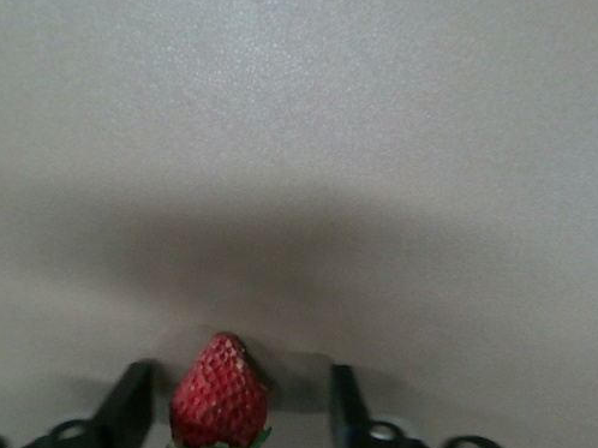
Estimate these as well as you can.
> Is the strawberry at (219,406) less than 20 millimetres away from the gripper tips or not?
Nope.
